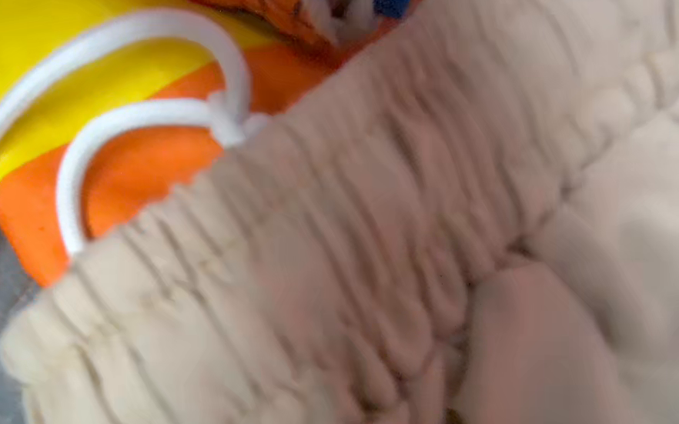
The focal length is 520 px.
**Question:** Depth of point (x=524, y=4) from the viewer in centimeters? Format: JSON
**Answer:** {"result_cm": 10.5}

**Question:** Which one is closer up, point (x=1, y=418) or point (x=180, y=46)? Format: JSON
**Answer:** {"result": "point (x=1, y=418)"}

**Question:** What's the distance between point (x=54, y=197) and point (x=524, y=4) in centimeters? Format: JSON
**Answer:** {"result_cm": 9.4}

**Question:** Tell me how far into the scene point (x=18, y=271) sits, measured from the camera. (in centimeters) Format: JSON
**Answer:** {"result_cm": 11.1}

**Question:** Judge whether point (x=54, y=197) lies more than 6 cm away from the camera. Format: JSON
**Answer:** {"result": true}

